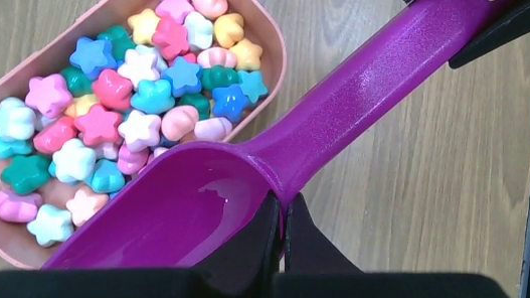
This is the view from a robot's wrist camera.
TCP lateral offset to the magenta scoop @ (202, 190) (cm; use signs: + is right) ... -3.4
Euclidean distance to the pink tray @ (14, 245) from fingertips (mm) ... 159
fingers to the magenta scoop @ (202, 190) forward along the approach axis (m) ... 0.008
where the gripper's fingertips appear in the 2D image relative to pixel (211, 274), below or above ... above
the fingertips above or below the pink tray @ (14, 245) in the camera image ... above
